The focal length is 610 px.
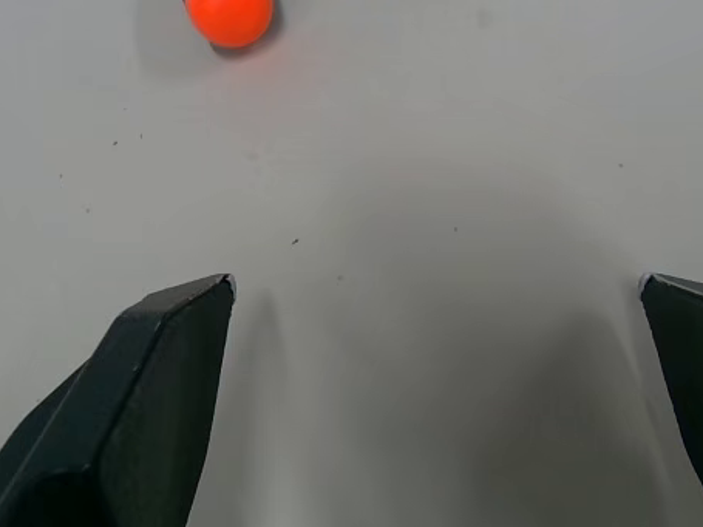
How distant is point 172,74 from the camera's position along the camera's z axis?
166mm

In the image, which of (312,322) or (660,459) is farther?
(312,322)

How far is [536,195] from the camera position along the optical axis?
11.9cm

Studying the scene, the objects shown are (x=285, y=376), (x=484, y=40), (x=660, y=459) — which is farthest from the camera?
(x=484, y=40)

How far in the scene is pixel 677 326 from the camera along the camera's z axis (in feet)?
0.28

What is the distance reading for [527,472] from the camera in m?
0.10

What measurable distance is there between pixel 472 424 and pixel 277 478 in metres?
0.04

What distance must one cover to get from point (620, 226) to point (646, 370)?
28mm

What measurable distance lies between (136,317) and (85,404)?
1.4cm

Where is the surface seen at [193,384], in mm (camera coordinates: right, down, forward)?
(-21, 17, 85)

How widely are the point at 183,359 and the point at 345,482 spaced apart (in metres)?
0.04

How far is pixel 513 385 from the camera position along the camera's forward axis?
0.344ft

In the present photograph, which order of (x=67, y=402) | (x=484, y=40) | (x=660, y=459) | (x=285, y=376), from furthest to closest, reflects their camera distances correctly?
(x=484, y=40) > (x=285, y=376) > (x=660, y=459) > (x=67, y=402)

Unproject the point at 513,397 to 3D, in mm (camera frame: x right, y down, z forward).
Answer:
(28, 23, 104)

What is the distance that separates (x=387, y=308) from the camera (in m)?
0.12

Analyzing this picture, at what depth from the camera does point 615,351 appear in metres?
0.10

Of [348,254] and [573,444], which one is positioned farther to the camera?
[348,254]

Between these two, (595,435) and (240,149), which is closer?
(595,435)

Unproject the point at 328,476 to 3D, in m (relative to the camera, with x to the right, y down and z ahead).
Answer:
(-0.004, 0.037, 0.106)

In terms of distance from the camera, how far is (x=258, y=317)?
0.406ft

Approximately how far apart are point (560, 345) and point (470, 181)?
39 mm

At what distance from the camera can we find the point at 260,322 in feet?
0.40

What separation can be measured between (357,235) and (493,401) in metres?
0.04
